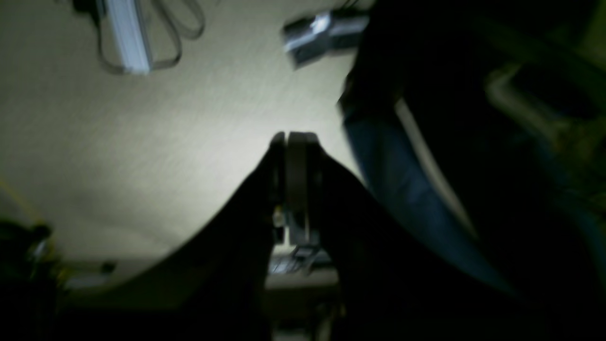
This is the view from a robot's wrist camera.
Which of point (269, 128) and point (291, 176) is at the front, depth-wise? Reply in plain English. Answer: That would be point (291, 176).
At what distance from the camera does point (237, 113) appear? No need to be exact. Reply in plain English. Answer: Estimated at 37 inches.
the depth at point (193, 82)? No need to be exact. Reply in plain English. Answer: About 33 inches from the camera.
Distance of point (241, 112) from the lens? No need to be exact. Reply in plain English. Answer: Roughly 37 inches from the viewpoint.
Is point (46, 66) less than 20 inches away from where the picture was taken? Return a boolean. Answer: False
Please tell me the depth of point (178, 86) as seen from the camera. No need to be exact. Reply in plain English. Answer: Approximately 33 inches.
How long would a straight line from point (178, 86) to point (237, 113) be? No need to be exact. Reply in plain English. Answer: Roughly 8 inches.
